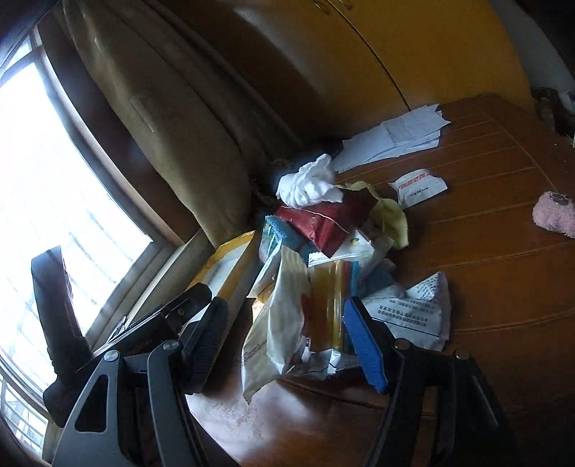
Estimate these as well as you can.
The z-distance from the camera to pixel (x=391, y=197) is 289mm.
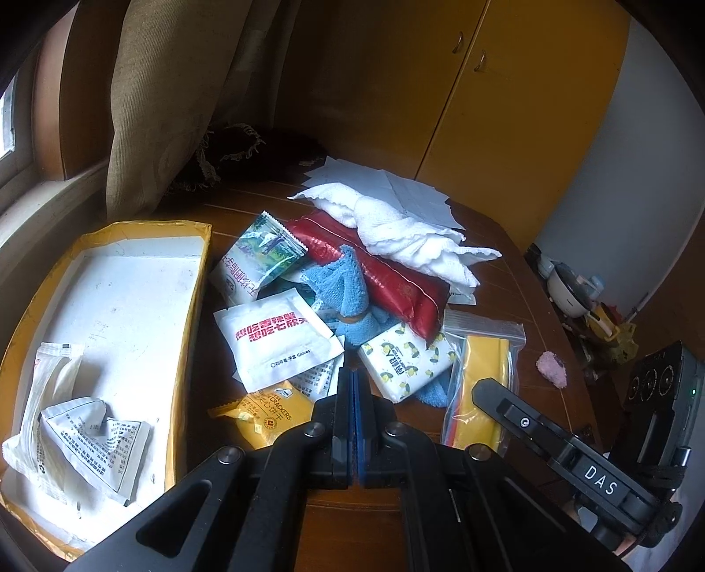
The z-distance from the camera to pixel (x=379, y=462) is 67mm.
